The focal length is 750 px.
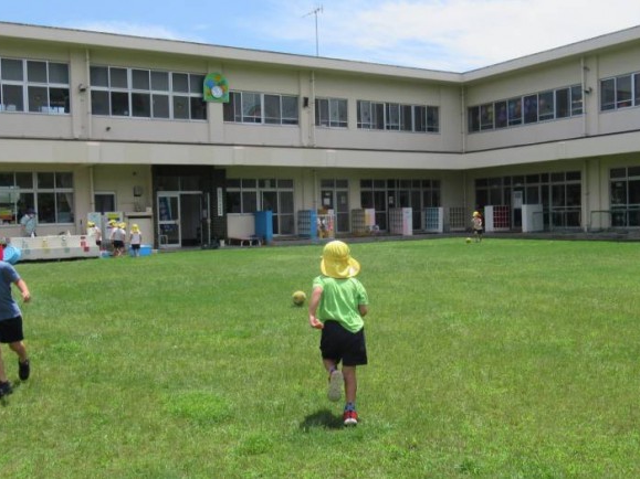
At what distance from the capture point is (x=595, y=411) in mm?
5687

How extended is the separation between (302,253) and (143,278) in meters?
8.44

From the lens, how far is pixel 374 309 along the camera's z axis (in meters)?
11.0

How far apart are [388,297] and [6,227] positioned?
62.9 feet

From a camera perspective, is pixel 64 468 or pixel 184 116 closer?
pixel 64 468

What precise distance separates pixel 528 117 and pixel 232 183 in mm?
13821

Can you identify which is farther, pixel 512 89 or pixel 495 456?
pixel 512 89

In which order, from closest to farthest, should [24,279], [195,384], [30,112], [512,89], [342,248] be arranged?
[342,248], [195,384], [24,279], [30,112], [512,89]

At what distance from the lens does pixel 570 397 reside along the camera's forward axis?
19.9 feet

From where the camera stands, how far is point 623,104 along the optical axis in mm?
29102

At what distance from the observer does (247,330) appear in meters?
9.48

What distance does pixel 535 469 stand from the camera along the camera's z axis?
4.55 m

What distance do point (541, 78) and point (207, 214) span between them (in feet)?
52.3

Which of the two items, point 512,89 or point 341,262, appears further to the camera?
point 512,89

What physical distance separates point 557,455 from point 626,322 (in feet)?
16.6

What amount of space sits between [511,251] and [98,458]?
18764 mm

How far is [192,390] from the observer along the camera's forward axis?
6.70m

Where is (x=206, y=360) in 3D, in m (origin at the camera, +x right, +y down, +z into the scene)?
(-1.19, 1.27, 7.88)

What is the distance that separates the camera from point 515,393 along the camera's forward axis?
6256 mm

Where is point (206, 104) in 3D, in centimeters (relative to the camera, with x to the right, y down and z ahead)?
(-465, -554, 3071)

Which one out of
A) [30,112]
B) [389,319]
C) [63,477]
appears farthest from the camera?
[30,112]

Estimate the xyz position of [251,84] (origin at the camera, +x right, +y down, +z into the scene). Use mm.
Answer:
(-2906, -6597, 31816)

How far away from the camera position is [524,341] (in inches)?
328
